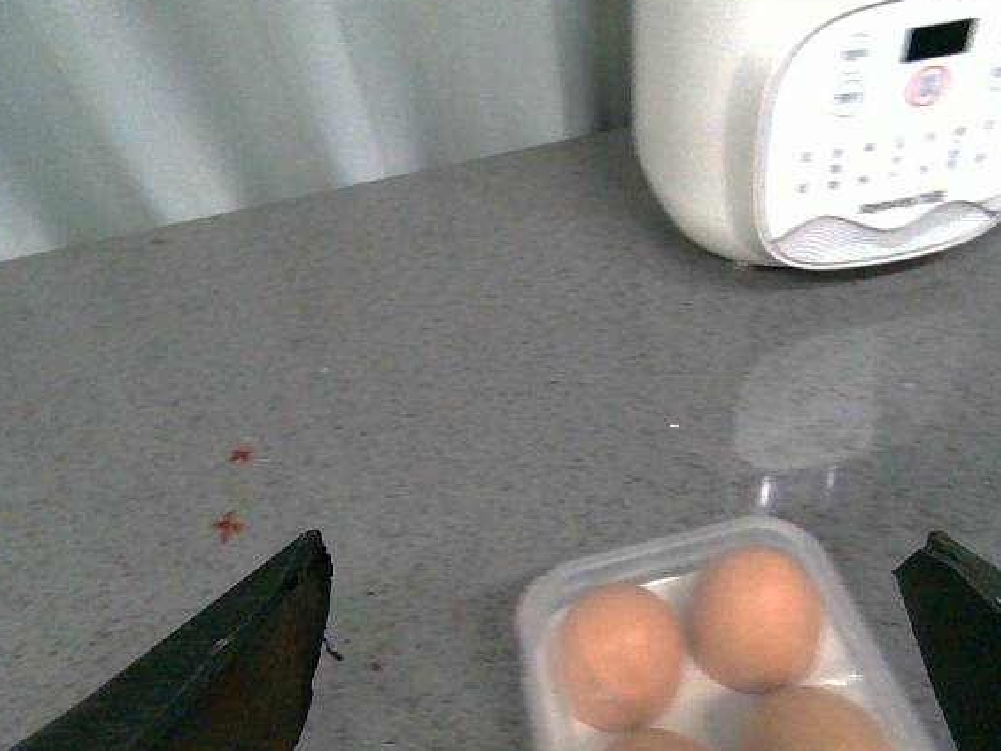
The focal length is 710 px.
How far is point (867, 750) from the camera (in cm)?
17.4
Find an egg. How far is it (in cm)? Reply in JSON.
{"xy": [753, 603], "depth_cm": 20.3}
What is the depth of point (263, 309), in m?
0.456
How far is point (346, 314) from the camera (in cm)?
43.8
